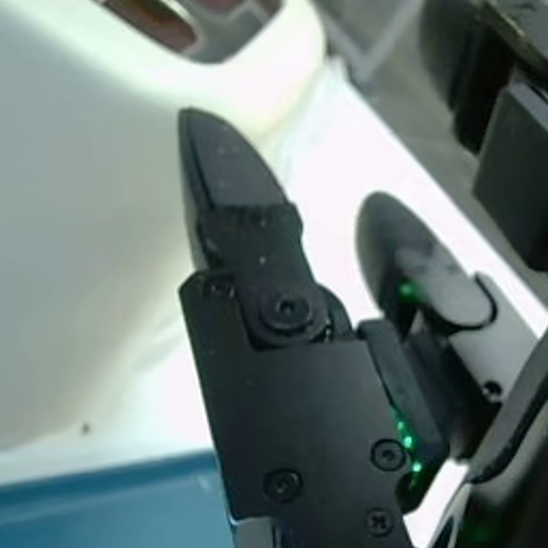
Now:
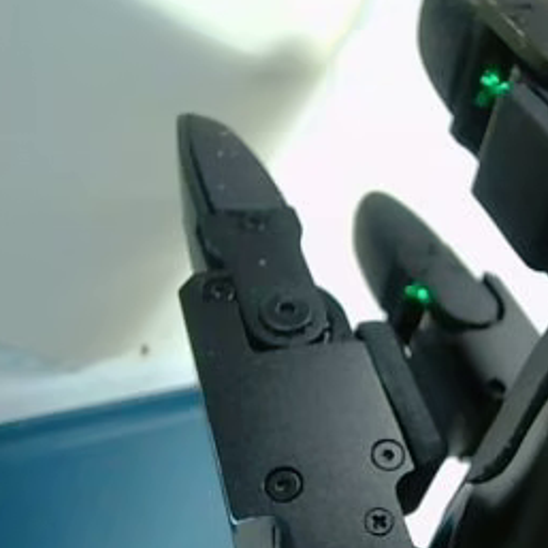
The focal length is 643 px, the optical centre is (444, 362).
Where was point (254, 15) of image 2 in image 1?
[205, 90]
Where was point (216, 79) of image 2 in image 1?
[162, 142]
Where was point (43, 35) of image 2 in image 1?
[0, 101]
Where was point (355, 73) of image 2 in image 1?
[309, 177]
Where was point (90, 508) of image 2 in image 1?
out of view
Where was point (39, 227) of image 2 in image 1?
out of view
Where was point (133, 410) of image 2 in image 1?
[70, 487]
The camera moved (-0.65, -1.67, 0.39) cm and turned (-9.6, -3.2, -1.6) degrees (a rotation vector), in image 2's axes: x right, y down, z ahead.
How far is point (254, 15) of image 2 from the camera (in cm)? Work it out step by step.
Same point in image 1: (205, 90)
Lens distortion: small
With the camera's turn undone = (205, 90) rotated by (9.6, 3.2, 1.6) degrees = (235, -48)
Shift in y = -48 - 15 = -63 px
Pixels from centre = -48 - 362 = -410 px
Depth = (focal length · move down - pixels from centre · move ahead) / shift = (643 · (-1.67) - (-410) · 0.39) / (-63) = (-1073.81 - (-159.9)) / (-63) = -913.91 / (-63) = 14.5 cm
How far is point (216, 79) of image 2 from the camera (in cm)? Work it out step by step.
Same point in image 1: (162, 142)
Lens distortion: small
With the camera's turn undone = (162, 142) rotated by (9.6, 3.2, 1.6) degrees = (192, 12)
Shift in y = 12 - 79 = -67 px
Pixels from centre = 12 - 362 = -350 px
Depth = (focal length · move down - pixels from centre · move ahead) / shift = (643 · (-1.67) - (-350) · 0.39) / (-67) = (-1073.81 - (-136.5)) / (-67) = -937.31 / (-67) = 14.0 cm
